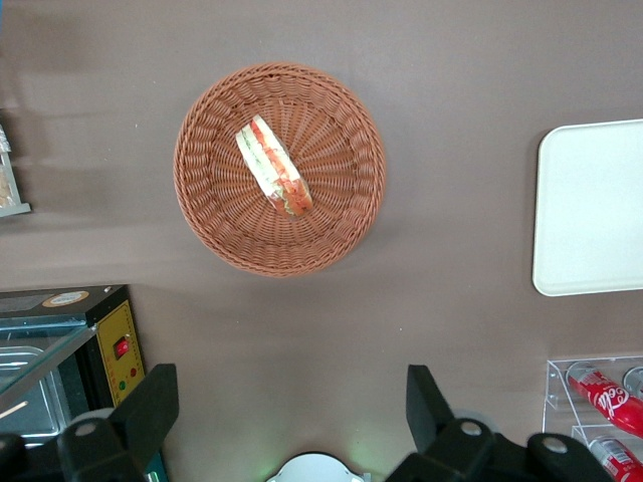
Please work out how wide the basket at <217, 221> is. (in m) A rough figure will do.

0.29 metres

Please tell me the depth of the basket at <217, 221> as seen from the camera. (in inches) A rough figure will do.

23 inches

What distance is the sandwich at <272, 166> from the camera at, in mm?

485 millimetres

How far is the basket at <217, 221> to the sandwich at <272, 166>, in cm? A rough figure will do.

15 centimetres

